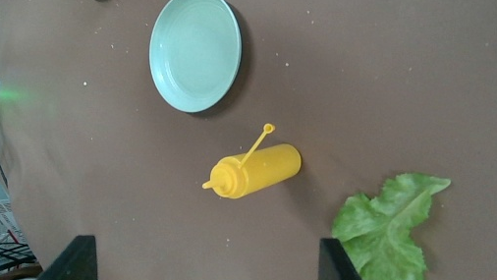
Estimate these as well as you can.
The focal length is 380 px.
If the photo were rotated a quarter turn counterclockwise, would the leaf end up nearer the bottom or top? top
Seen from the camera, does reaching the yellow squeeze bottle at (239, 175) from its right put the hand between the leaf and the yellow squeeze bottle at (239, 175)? yes
